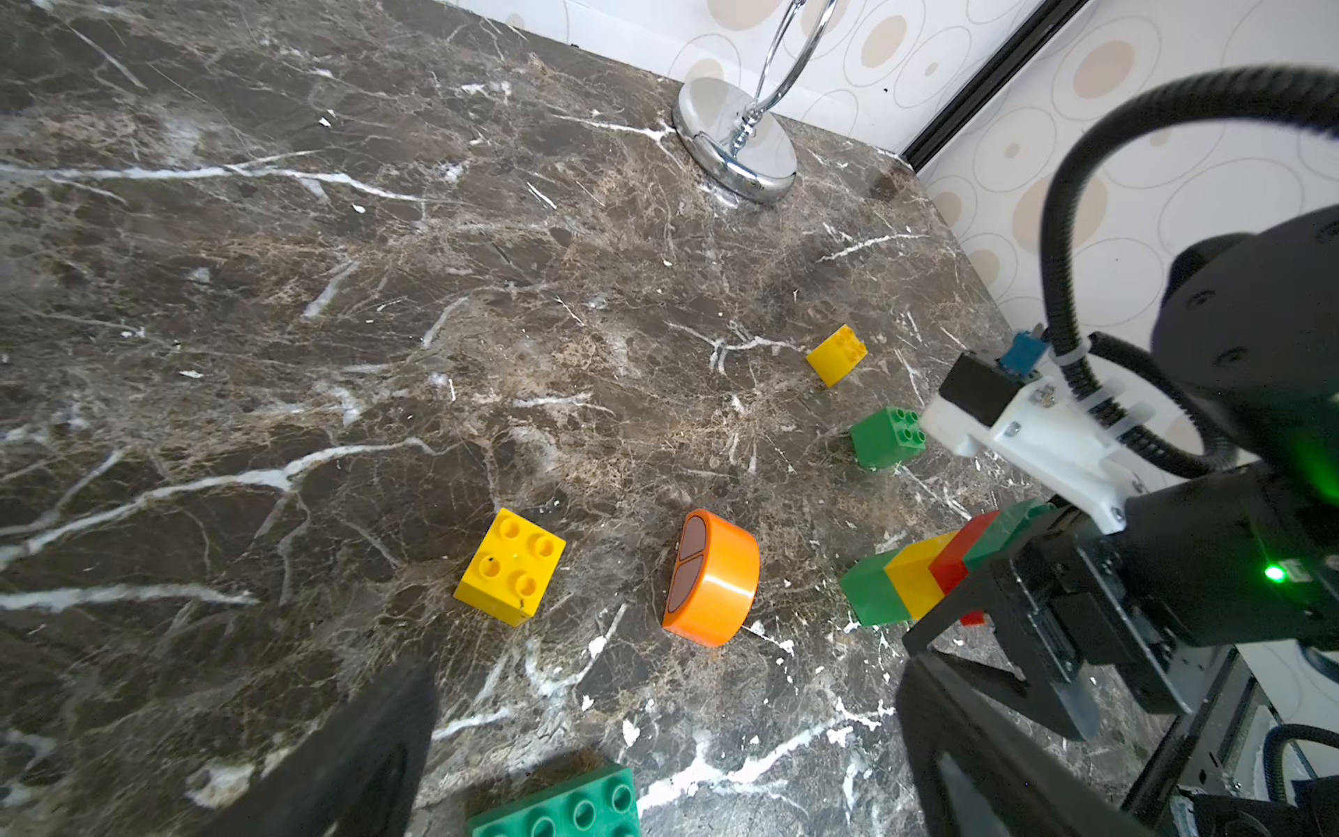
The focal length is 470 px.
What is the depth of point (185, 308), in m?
0.210
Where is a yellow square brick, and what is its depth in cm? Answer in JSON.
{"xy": [510, 566], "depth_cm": 19.0}
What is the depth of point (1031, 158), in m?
0.663
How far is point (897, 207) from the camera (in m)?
0.630
